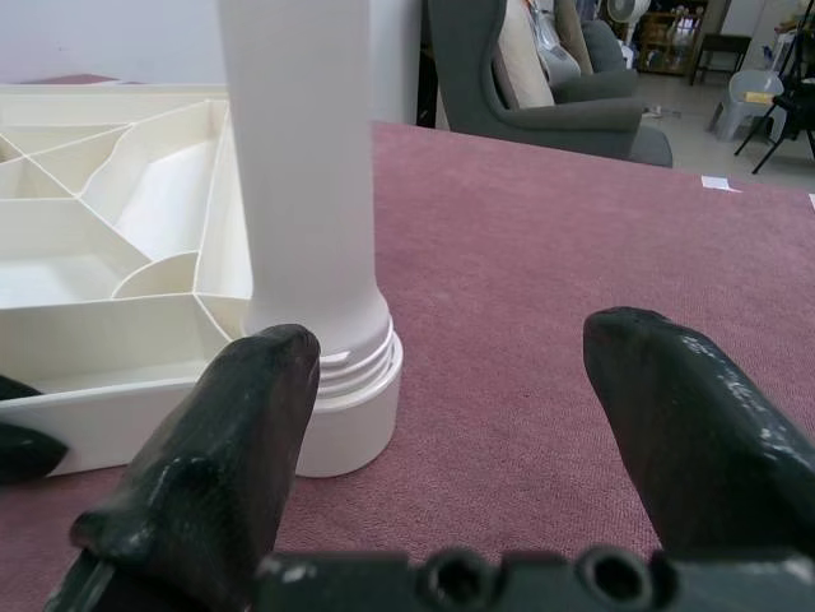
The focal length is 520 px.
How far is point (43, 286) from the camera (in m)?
0.26
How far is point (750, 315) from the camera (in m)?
0.28
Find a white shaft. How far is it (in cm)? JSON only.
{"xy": [296, 54], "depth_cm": 11.5}
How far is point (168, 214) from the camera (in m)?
0.33
